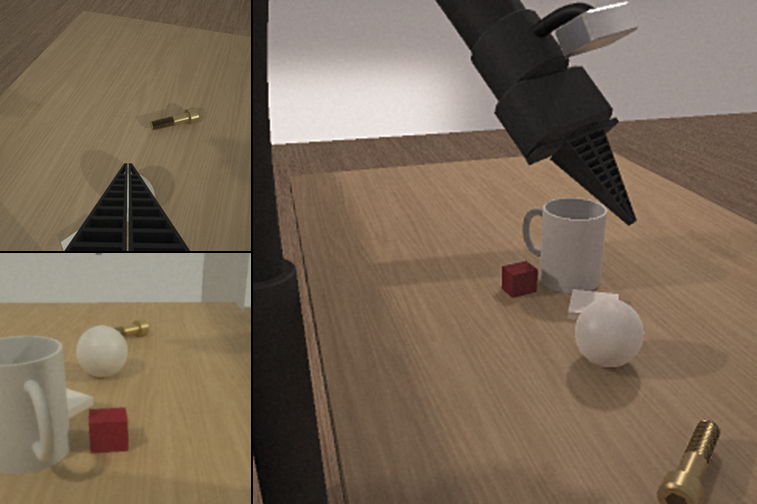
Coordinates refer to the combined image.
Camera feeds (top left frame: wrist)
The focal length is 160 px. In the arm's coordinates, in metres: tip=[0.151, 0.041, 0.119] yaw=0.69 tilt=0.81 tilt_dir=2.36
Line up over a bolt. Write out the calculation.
Bolt: pixel (186, 117)
Spot straight below the gripper: (134, 182)
Gap right in the image ≈ 0.099 m
Gap up in the image ≈ 0.127 m
Image right, in the arm's axes = (cos(yaw), sin(yaw)) = (cos(0.69), sin(0.69)) = (0.771, 0.637)
Image up, in the arm's axes = (-sin(yaw), cos(yaw)) = (-0.637, 0.771)
Move = gap right * image right + gap up * image up = 0.099 * (0.771, 0.637) + 0.127 * (-0.637, 0.771) = (-0.005, 0.161) m
New position = tip + move = (0.151, 0.041) + (-0.005, 0.161) = (0.146, 0.202) m
Distance to move = sqrt((-0.005)^2 + 0.161^2) = 0.161 m
Lined up before moving (within 0.02 m)? 0.161 >= 0.02, so no
